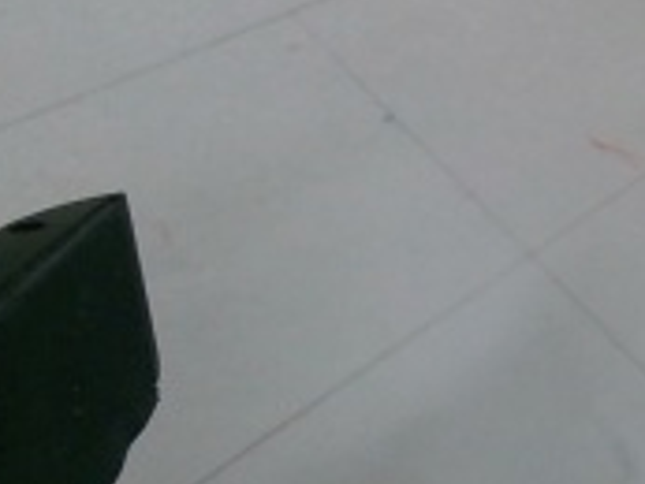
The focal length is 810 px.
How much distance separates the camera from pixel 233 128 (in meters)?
0.198

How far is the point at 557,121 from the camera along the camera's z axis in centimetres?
20.3

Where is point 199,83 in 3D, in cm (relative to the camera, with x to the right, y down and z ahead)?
(-2.7, -3.7, 20.5)

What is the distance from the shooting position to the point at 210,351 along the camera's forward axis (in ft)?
0.541

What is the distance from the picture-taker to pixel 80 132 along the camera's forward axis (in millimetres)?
196

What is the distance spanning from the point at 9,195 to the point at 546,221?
0.377ft

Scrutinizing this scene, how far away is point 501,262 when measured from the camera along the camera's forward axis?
0.585 feet

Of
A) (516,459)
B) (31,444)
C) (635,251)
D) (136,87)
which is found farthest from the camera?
(136,87)

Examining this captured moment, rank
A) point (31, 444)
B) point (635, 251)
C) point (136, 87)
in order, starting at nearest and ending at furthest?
point (31, 444)
point (635, 251)
point (136, 87)

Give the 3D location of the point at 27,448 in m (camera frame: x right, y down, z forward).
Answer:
(-0.023, 0.017, 0.071)

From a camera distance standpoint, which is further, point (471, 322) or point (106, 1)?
point (106, 1)

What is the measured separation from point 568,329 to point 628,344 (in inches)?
0.54

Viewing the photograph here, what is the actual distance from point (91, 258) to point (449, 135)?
13.4 centimetres

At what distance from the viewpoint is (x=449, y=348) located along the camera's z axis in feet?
0.543

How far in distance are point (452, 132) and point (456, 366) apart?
0.064 meters

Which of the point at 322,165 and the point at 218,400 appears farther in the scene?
the point at 322,165

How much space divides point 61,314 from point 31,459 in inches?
0.48

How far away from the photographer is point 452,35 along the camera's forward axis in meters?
0.219

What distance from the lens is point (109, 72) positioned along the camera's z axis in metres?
0.206

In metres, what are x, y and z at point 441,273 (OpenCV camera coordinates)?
(0.026, 0.007, 0.176)

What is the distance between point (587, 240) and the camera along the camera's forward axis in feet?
0.597

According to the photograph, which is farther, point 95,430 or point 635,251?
point 635,251

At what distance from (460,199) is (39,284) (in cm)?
12.9
